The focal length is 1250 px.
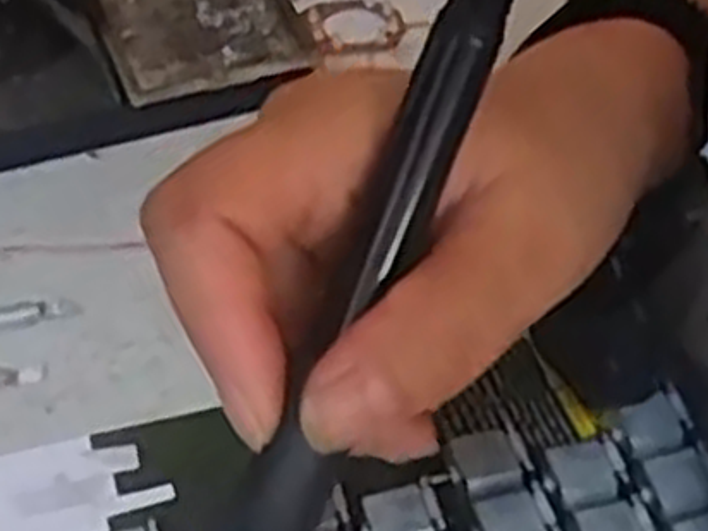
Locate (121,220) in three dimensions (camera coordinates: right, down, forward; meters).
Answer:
(-0.076, -0.014, 0.411)

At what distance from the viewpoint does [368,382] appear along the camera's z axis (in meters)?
0.217

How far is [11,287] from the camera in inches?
15.01

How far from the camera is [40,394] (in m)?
0.359

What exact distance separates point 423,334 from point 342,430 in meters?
0.022

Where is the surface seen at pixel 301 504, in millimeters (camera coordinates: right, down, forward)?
(-10, 44, 229)

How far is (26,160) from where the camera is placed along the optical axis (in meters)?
0.419

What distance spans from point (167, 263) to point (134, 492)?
129 mm

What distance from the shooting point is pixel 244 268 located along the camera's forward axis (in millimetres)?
221

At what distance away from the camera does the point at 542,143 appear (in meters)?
0.244

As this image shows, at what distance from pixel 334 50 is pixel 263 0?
3.2cm

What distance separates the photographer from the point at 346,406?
0.217 m

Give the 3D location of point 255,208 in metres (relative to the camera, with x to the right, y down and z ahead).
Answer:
(-0.017, -0.010, 0.222)

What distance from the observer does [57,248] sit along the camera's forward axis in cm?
39.8

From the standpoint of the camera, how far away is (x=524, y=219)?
0.771 feet
